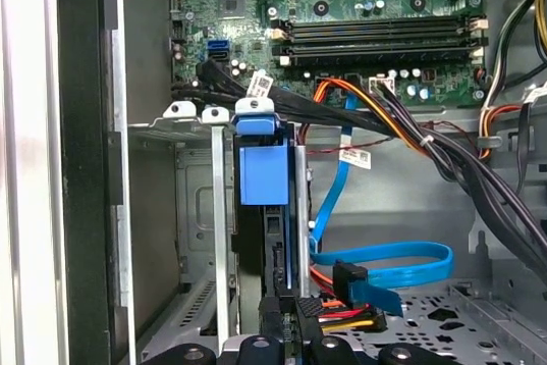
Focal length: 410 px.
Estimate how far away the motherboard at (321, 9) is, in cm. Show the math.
Real size ≈ 24.4 cm
Opposite edges: (172, 9), (483, 9)
Size in the image = 483 − 172 = 311 px
Distance from the camera = focal length × real size ÷ size in the image = 410 × 24.4 ÷ 311 = 32.2 cm
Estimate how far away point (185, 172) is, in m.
0.339
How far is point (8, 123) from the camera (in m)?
0.359
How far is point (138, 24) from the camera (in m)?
0.247
